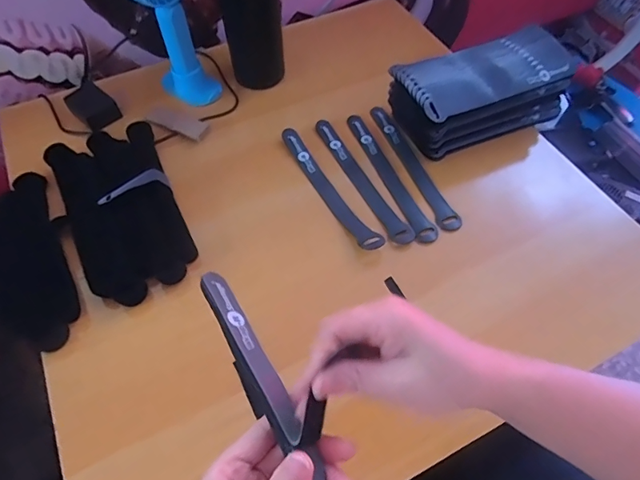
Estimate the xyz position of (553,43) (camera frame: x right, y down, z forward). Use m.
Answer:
(0.282, -0.238, 0.542)

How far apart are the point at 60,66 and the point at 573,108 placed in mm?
802

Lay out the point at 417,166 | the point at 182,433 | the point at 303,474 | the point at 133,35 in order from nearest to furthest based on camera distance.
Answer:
1. the point at 303,474
2. the point at 182,433
3. the point at 417,166
4. the point at 133,35

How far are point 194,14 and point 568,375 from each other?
67.8 centimetres

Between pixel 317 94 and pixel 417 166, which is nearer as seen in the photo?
pixel 417 166

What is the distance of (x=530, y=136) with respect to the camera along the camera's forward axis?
604mm

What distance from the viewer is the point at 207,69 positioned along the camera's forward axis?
25.51 inches

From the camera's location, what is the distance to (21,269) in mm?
443

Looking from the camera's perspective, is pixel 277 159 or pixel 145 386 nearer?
pixel 145 386

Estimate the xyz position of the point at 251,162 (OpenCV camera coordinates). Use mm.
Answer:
(-83, -94, 541)

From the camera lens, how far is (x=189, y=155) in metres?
0.547

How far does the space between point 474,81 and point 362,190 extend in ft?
0.575

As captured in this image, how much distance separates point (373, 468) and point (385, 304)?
0.604 feet

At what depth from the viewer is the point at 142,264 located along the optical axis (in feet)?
1.474

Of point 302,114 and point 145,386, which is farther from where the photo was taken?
point 302,114

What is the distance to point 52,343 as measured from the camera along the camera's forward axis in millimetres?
410

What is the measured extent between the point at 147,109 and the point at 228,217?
238 mm

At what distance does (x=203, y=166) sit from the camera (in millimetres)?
539

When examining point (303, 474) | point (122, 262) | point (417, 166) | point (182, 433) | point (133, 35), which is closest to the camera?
point (303, 474)

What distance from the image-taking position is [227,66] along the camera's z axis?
0.647 m

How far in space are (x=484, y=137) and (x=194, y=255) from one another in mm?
376

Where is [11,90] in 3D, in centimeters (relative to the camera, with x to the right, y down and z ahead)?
(-44.1, -21.4, 63.9)

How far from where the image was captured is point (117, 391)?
15.72 inches
